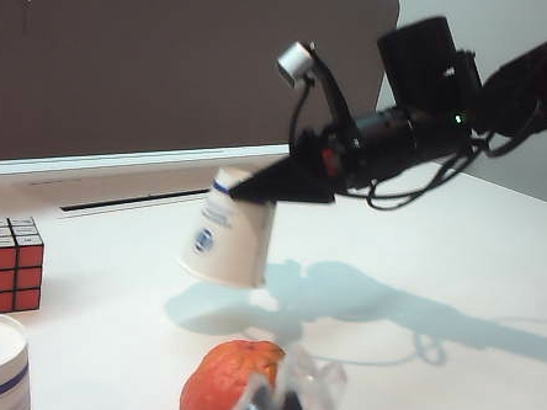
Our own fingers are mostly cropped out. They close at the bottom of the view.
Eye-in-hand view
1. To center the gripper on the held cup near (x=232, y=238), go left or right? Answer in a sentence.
To reach the held cup near (x=232, y=238), the hand has to go left.
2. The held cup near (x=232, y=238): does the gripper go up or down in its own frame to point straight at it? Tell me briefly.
Go down.
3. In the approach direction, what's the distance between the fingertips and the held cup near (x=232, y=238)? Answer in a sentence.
The forward offset of the held cup near (x=232, y=238) from the gripper's fingertips along the gripper's axis is 0.304m.
